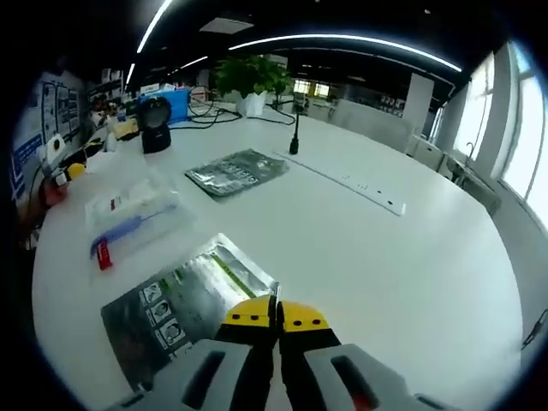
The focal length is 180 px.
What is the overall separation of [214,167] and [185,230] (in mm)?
149

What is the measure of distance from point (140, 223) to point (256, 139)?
0.358 meters

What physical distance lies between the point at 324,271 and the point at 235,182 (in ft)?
0.570

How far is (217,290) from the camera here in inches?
5.05

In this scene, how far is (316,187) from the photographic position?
284 mm

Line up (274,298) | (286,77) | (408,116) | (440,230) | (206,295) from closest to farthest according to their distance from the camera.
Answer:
(274,298) < (206,295) < (440,230) < (286,77) < (408,116)

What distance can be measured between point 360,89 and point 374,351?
565.1 cm

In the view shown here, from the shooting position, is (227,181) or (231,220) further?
(227,181)

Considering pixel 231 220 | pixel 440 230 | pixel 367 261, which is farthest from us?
pixel 440 230

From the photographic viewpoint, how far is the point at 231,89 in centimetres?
66.0

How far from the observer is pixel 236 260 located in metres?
0.157

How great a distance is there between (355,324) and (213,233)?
161 millimetres

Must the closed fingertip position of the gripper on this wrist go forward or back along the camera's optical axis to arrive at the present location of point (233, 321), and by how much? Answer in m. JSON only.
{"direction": "back", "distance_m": 0.053}

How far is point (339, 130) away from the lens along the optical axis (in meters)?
0.744

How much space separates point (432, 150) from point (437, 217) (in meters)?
2.455

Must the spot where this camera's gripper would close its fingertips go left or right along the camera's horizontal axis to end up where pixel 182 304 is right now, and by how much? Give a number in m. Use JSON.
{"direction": "left", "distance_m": 0.090}

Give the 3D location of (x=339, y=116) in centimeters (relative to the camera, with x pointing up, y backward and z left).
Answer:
(52.3, -87.2, -30.1)

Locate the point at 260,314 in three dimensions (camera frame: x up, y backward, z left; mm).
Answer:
(-53, -82, 12)

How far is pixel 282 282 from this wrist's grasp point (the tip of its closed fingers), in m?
0.024

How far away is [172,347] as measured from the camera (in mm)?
82

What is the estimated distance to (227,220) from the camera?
198 mm

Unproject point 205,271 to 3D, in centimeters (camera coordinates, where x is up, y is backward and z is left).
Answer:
(-5.1, -14.1, 6.8)

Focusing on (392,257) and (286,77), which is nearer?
(392,257)

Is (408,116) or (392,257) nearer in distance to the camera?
(392,257)

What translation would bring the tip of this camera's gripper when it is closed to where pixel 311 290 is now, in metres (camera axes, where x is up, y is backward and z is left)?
(-0.012, -0.016, -0.011)

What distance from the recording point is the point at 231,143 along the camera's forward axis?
40.5 centimetres

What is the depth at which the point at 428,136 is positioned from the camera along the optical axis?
12.223ft
